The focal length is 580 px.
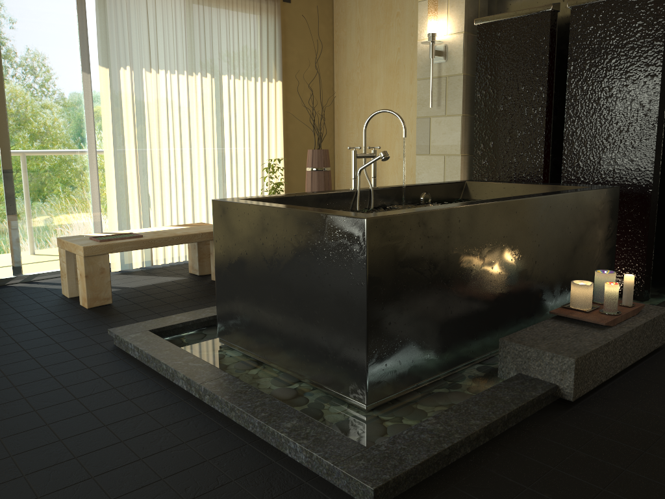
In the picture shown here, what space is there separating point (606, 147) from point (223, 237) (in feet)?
8.39

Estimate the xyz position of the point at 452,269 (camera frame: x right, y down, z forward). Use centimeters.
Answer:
(50, 12, 240)

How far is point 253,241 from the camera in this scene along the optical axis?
258 cm

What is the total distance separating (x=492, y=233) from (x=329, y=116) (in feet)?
12.3

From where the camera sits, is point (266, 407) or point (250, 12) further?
point (250, 12)

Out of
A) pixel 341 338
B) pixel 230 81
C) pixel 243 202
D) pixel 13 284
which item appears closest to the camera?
pixel 341 338

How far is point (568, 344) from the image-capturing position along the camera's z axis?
2.33 metres

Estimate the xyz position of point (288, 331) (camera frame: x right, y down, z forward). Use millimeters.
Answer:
(-190, 385, 2459)

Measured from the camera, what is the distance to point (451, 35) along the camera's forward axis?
449 cm

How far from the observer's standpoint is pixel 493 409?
6.66ft

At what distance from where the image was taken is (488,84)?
14.2ft

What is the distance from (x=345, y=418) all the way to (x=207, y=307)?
176 centimetres

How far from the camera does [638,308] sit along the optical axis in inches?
107

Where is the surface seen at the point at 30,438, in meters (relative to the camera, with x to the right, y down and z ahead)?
(-1.06, 0.69, 2.02)

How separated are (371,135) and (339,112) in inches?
20.5

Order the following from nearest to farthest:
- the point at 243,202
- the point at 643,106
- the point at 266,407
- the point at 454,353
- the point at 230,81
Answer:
the point at 266,407 < the point at 454,353 < the point at 243,202 < the point at 643,106 < the point at 230,81

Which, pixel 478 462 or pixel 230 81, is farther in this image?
pixel 230 81

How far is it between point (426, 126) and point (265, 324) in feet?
9.11

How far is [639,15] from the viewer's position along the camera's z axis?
3489mm

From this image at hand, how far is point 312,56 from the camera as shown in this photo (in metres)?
5.78

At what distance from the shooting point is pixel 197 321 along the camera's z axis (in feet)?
10.3

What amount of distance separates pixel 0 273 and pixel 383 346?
11.2 ft
